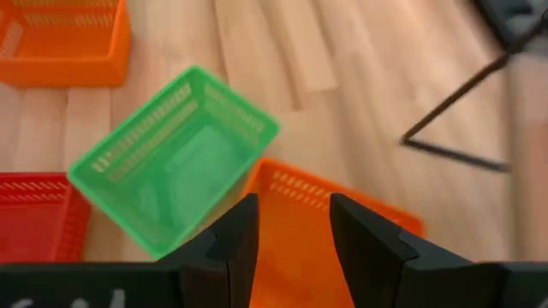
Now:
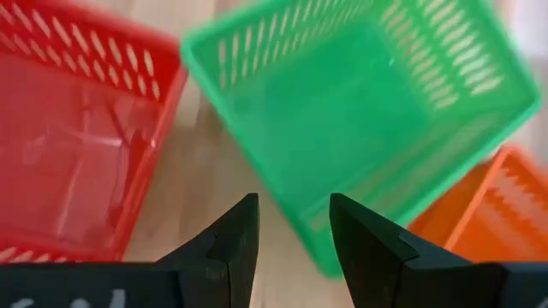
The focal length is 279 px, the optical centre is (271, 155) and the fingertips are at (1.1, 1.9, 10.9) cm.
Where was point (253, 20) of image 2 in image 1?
[105, 147]
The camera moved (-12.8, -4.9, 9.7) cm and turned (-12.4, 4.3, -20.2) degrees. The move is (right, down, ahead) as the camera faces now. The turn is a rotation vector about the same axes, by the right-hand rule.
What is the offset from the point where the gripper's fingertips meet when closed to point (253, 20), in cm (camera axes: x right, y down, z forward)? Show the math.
Same point in image 1: (105, 147)
Lens distortion: small
Without the rotation = (105, 147) rotated by (12.4, -4.3, 20.2) degrees = (91, 16)
Disparity in x = 91 − 253 = -162 px
Pixels from centre = 91 − 271 = -180 px
Depth = (focal length × move right − pixels from centre × move ahead) ÷ disparity = (279 × (-12.8) − (-180) × 9.7) ÷ (-162) = (-3571.2 − (-1746)) ÷ (-162) = -1825.2 ÷ (-162) = 11.3 cm
Right of the camera = (x − centre x) × depth ÷ focal length = (253 − 271) × 11.3 ÷ 279 = -0.7 cm
Down from the camera = (y − centre y) × depth ÷ focal length = (20 − 155) × 11.3 ÷ 279 = -5.5 cm
Offset = (right, down, depth) − fingertips = (-0.7, -5.5, 11.3) − (1.1, 1.9, 10.9) = (-1.8, -7.4, 0.4) cm
Is that point where the fingertips would close? no
